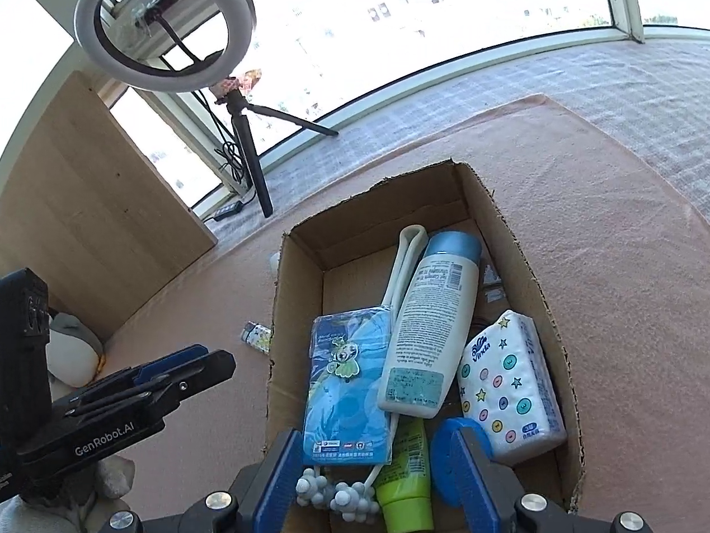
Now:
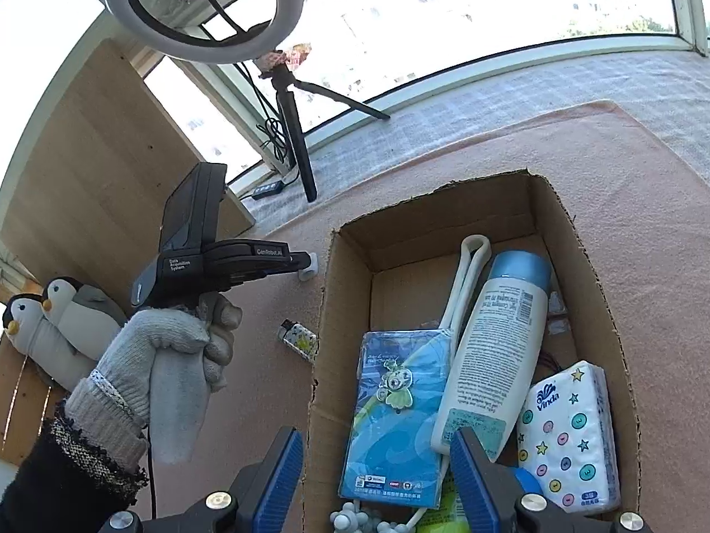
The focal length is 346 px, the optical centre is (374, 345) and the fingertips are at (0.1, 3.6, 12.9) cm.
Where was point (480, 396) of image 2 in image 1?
[417, 354]
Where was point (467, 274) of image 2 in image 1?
[405, 258]
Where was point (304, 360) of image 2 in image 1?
[265, 355]
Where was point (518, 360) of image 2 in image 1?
[451, 320]
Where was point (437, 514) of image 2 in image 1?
[392, 471]
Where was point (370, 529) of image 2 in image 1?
[331, 492]
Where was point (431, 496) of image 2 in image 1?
[383, 453]
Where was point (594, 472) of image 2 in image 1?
[530, 405]
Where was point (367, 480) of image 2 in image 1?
[323, 445]
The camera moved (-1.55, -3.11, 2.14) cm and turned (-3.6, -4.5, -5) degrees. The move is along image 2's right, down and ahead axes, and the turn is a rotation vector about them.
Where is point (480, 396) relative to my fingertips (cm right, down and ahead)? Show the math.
Same point in image 1: (417, 354)
Lens distortion: small
Corrected for the turn = (417, 354) rotated by (3.6, 4.5, 5) degrees = (445, 337)
Disparity in y = 337 - 396 = -59 px
Pixels from centre = 337 - 345 = -8 px
Depth = (focal length * move down - pixels from centre * move ahead) / disparity = (346 * (-3.11) - (-8) * 2.14) / (-59) = (-1076.06 - (-17.12)) / (-59) = -1058.94 / (-59) = 17.9 cm
Right of the camera ≈ 5.7 cm
Down from the camera ≈ 2.8 cm
Offset = (right, down, depth) - fingertips = (5.7, 2.8, 17.9) - (0.1, 3.6, 12.9) = (5.6, -0.8, 5.0) cm
Between the fingers? no
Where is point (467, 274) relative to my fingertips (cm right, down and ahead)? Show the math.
Same point in image 1: (405, 258)
Lens distortion: small
Corrected for the turn = (405, 258) rotated by (3.6, 4.5, 5) degrees = (442, 238)
Disparity in y = 238 - 274 = -36 px
Pixels from centre = 238 - 345 = -107 px
Depth = (focal length * move down - pixels from centre * move ahead) / disparity = (346 * (-3.11) - (-107) * 2.14) / (-36) = (-1076.06 - (-228.98)) / (-36) = -847.08 / (-36) = 23.5 cm
Right of the camera ≈ 6.6 cm
Down from the camera ≈ -5.1 cm
Offset = (right, down, depth) - fingertips = (6.6, -5.1, 23.5) - (0.1, 3.6, 12.9) = (6.5, -8.7, 10.6) cm
Between the fingers? no
